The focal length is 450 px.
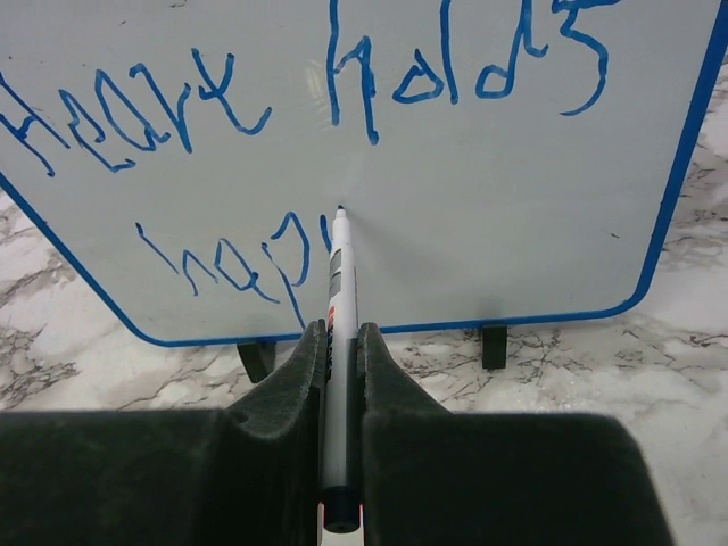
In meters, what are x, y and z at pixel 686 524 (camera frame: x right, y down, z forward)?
(0.152, 0.119, 0.211)

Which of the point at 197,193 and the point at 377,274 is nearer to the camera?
the point at 197,193

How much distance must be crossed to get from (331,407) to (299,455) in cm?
3.4

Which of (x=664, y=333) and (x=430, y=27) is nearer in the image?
(x=430, y=27)

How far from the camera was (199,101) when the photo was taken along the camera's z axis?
0.175 meters

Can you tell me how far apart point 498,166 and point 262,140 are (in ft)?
0.334

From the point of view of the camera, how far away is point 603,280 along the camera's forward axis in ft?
0.771

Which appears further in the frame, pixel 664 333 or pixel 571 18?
pixel 664 333

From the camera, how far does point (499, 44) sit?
15.6 centimetres

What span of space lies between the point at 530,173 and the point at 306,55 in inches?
4.13

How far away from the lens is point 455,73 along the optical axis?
0.542 ft

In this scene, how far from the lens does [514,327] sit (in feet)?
0.872

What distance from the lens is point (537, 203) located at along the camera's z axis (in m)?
0.204

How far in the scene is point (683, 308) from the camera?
24.8 cm

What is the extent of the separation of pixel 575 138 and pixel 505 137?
2.8 centimetres

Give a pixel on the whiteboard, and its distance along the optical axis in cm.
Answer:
(489, 216), 21.1 cm

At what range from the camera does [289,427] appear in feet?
0.226

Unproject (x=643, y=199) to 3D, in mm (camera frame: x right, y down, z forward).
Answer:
(124, -34, 198)
